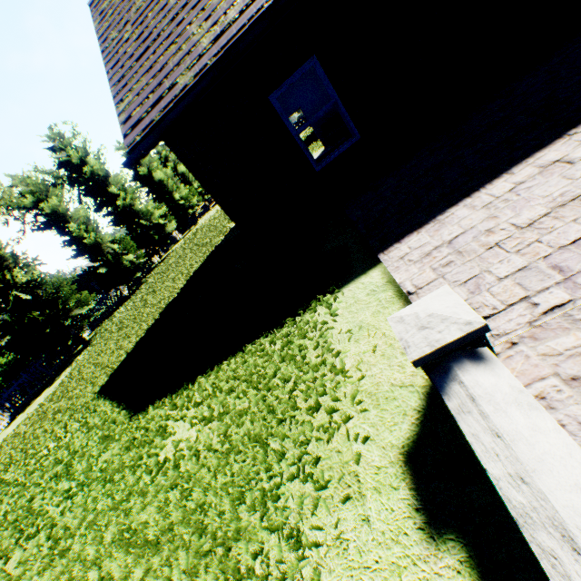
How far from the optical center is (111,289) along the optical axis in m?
23.2

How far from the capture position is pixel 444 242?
3.06m

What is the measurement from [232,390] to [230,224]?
12574 millimetres

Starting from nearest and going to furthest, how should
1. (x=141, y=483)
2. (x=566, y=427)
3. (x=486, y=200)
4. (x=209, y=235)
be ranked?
(x=566, y=427) → (x=486, y=200) → (x=141, y=483) → (x=209, y=235)

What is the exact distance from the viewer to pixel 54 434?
24.1ft

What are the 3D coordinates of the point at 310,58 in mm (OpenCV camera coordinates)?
(340, -4036, 5055)

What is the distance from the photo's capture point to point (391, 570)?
165 centimetres

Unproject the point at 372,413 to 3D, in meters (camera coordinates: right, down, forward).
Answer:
(0.67, 1.01, 2.38)

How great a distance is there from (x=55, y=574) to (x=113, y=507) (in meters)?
0.84

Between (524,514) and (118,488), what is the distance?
14.7 ft

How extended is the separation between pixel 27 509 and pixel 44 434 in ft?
12.3

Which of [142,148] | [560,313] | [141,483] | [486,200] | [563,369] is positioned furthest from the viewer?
[142,148]

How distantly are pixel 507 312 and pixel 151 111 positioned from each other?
639cm

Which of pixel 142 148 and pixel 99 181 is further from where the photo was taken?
pixel 99 181

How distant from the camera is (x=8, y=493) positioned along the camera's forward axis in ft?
20.8

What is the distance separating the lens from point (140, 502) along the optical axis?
331cm

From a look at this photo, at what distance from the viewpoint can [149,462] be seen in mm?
3756

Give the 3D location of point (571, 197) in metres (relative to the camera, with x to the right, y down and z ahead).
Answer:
(2.35, -0.78, 2.43)

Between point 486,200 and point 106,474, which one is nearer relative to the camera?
point 486,200

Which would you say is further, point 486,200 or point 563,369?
point 486,200

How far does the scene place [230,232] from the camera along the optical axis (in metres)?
13.8

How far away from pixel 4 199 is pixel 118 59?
45.6m

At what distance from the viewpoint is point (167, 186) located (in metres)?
36.2
